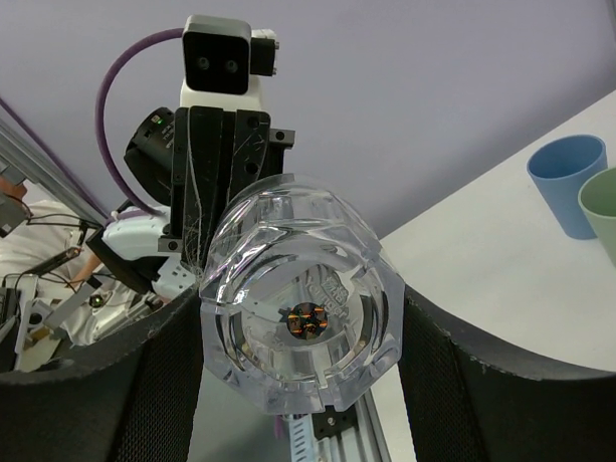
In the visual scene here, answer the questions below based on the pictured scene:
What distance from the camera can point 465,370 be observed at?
69 millimetres

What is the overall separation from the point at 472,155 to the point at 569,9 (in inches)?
11.49

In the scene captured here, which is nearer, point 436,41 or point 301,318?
point 301,318

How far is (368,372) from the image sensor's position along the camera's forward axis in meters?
0.133

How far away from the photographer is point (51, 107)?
0.681m

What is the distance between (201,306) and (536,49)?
2.782ft

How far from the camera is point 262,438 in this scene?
0.639 metres

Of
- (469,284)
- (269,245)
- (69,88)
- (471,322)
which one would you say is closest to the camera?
(269,245)

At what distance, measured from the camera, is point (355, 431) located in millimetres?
548

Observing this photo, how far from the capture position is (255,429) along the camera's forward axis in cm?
66.3

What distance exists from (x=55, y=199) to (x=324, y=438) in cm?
64.7

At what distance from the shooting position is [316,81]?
2.348ft

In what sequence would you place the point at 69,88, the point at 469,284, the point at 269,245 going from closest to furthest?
the point at 269,245
the point at 469,284
the point at 69,88

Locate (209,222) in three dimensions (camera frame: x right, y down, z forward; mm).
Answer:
(-59, -5, 234)

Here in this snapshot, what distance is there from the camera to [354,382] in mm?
135

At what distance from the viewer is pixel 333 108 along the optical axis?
743 millimetres

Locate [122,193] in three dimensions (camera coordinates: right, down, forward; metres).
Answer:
(-0.369, -0.075, 0.773)

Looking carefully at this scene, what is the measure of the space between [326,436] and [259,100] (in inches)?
19.20

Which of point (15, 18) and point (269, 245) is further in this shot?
point (15, 18)

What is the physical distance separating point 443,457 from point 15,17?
0.817 metres

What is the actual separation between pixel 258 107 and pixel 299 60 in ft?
1.551

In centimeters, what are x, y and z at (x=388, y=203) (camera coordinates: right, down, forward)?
(17.5, -6.0, 85.7)

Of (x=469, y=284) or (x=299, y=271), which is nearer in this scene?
(x=299, y=271)
